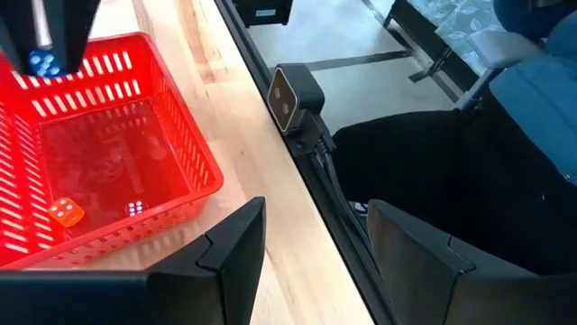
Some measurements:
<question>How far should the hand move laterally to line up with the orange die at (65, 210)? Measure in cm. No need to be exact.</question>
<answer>left by 16 centimetres</answer>
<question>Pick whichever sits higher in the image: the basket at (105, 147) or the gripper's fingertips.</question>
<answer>the basket at (105, 147)</answer>
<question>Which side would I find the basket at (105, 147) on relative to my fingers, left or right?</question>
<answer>left</answer>
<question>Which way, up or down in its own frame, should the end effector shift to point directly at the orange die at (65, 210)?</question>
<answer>down</answer>
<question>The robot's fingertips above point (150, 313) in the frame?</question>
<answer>yes</answer>
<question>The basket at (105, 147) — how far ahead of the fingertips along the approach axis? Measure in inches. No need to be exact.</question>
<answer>5 inches</answer>
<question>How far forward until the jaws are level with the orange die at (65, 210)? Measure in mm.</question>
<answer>69 millimetres</answer>
